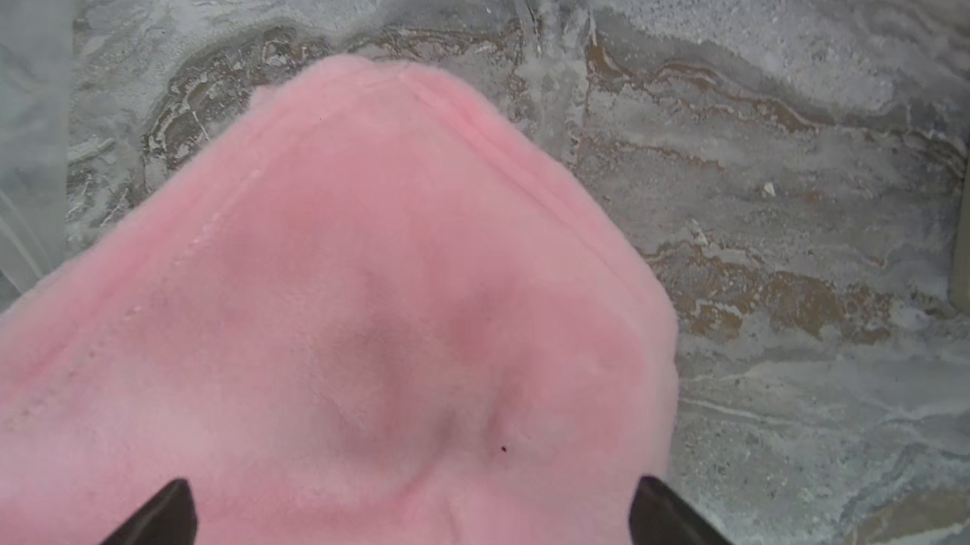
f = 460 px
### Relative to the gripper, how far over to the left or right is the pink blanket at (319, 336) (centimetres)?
left by 3.7 centimetres

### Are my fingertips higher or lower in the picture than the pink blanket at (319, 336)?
lower

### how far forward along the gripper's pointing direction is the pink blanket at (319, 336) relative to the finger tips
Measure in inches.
2.8 inches

